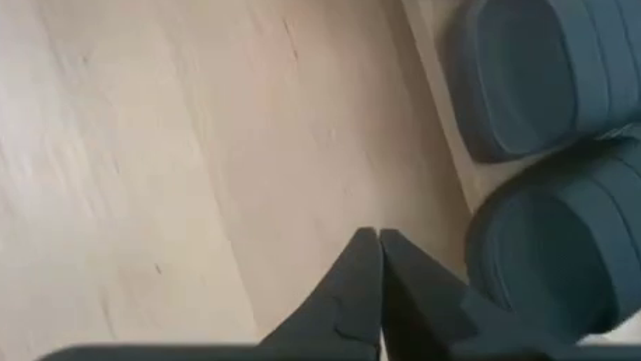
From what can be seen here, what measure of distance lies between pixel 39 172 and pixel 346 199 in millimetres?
148

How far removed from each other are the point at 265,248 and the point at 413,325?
0.16 m

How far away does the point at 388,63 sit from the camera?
0.947ft

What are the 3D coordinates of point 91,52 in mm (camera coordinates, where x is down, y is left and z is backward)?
(-55, 99, -201)

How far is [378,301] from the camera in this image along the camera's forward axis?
0.228ft

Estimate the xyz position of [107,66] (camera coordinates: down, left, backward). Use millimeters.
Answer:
(-50, 93, -204)

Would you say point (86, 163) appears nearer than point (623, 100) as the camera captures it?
Yes

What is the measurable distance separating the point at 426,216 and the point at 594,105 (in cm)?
11.5

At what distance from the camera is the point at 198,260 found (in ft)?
0.71

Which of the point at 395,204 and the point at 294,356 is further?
the point at 395,204

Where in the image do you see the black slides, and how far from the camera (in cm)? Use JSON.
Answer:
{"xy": [567, 137], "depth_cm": 23.7}

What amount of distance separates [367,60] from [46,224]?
19.0 cm

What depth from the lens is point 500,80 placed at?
0.23m

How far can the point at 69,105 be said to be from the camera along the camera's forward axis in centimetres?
19.5

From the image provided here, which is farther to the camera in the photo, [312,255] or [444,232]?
[444,232]

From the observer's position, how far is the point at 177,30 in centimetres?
22.1

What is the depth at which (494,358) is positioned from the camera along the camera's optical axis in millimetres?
51

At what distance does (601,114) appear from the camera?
232 mm
